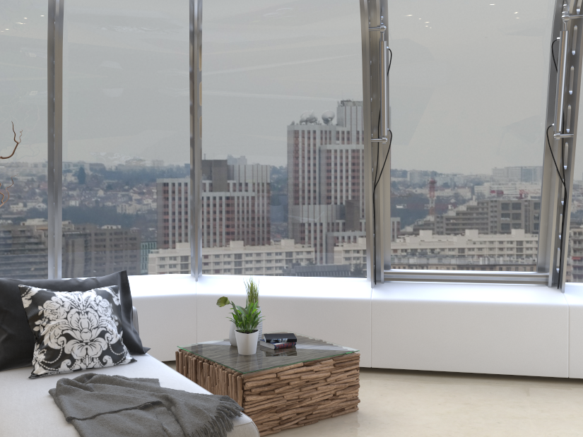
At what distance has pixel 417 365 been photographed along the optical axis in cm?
522

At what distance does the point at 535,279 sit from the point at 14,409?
4148 millimetres

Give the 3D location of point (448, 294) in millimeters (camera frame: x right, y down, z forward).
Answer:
(1307, 636, 5268)

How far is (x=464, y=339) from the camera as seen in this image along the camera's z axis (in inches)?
203

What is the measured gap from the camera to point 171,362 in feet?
18.5

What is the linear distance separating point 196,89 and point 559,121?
2.89 metres

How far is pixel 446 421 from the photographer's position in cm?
416

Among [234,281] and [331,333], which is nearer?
[331,333]

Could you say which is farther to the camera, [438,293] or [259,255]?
[259,255]

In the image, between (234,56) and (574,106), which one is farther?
(234,56)

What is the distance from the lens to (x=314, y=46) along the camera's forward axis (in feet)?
17.2

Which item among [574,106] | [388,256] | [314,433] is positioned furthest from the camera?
[388,256]

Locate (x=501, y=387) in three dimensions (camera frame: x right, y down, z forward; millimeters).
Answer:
(1625, 1313, 4914)

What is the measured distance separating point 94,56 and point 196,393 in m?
3.19

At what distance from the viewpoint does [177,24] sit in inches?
206

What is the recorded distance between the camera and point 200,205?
585 centimetres

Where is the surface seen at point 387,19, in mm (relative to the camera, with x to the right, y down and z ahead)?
(763, -1583, 4980)

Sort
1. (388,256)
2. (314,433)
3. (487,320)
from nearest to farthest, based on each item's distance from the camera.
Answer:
(314,433) < (487,320) < (388,256)

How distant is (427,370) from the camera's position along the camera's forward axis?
5.21 m

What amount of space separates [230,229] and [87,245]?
51.4 inches

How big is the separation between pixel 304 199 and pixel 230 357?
196cm

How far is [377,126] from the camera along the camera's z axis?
5.32 m

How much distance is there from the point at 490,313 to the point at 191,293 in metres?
2.54
